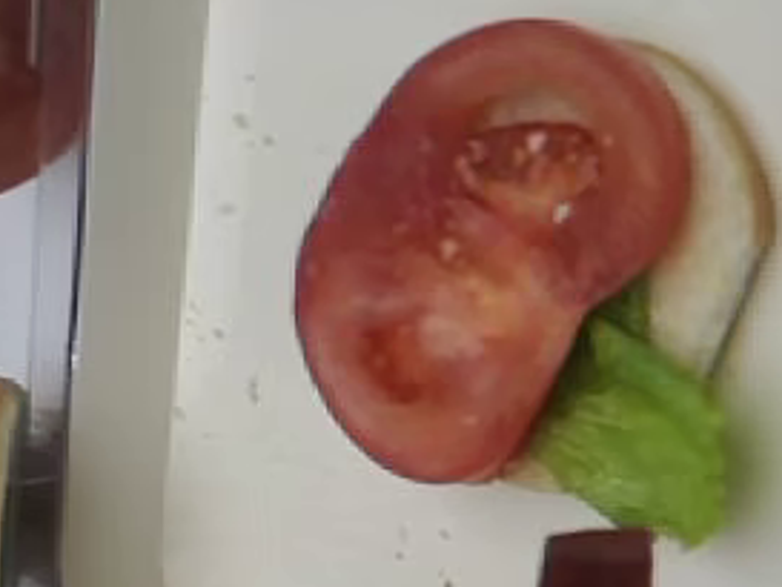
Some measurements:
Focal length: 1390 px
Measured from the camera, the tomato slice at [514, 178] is 25.9 centimeters away.
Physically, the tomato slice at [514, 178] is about 9.0 centimeters in length.
